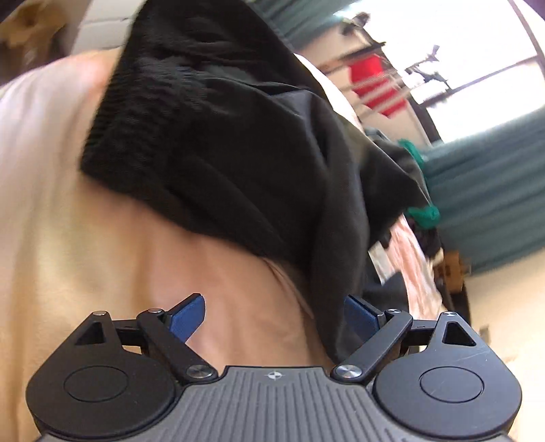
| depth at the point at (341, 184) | 0.231 m |
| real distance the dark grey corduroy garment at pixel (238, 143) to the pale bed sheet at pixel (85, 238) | 0.131 m |
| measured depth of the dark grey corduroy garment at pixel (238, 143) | 0.185 m |
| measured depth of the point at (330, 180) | 0.233 m |
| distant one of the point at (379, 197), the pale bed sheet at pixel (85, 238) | the point at (379, 197) |
